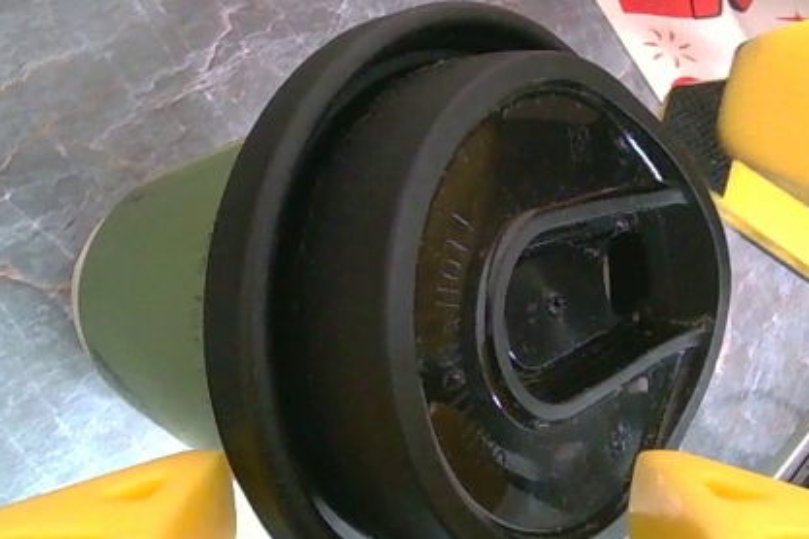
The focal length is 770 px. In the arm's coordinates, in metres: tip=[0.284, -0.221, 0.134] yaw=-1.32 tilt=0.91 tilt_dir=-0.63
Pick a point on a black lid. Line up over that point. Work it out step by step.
Black lid: at (466, 274)
Where the gripper would land: (431, 485)
Offset right in the picture ~ 0.004 m
Offset up in the picture ~ 0.026 m
Picture right, in the arm's axes = (cos(yaw), sin(yaw)) = (cos(-1.32), sin(-1.32)) = (0.248, -0.969)
Picture up, in the arm's axes = (-sin(yaw), cos(yaw)) = (0.969, 0.248)
Move = offset right * picture right + offset up * picture up = 0.004 * (0.248, -0.969) + 0.026 * (0.969, 0.248) = (0.026, 0.003) m
New position = tip + move = (0.284, -0.221) + (0.026, 0.003) = (0.310, -0.218) m
Length of the move = sqrt(0.026**2 + 0.003**2) = 0.026 m
Lined up before moving (within 0.02 m)? 0.026 >= 0.02, so no
